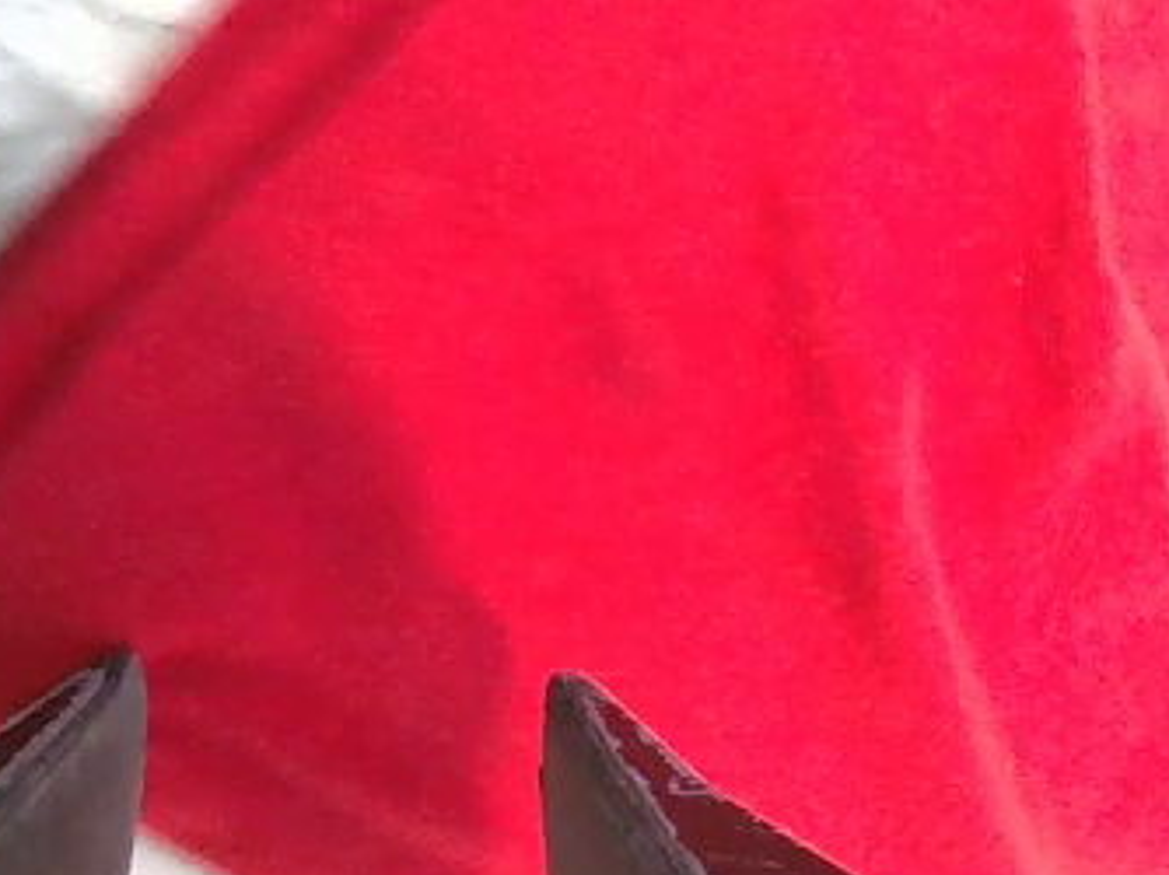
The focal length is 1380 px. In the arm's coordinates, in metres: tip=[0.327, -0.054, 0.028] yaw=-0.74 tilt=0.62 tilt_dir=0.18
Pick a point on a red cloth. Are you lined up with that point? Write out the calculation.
Red cloth: pixel (838, 250)
Going straight down, the gripper lands at: (301, 650)
Gap right in the picture ≈ 0.065 m
Gap up in the picture ≈ 0.043 m
Picture right, in the arm's axes = (cos(yaw), sin(yaw)) = (cos(-0.74), sin(-0.74)) = (0.738, -0.674)
Picture up, in the arm's axes = (-sin(yaw), cos(yaw)) = (0.674, 0.738)
Move = gap right × picture right + gap up × picture up = 0.065 × (0.738, -0.674) + 0.043 × (0.674, 0.738) = (0.077, -0.012) m
Target = tip + move = (0.327, -0.054) + (0.077, -0.012) = (0.404, -0.066) m
Length of the move = √(0.077² + (-0.012)²) = 0.078 m
Lined up (within 0.02 m)? 0.078 ≥ 0.02, so no
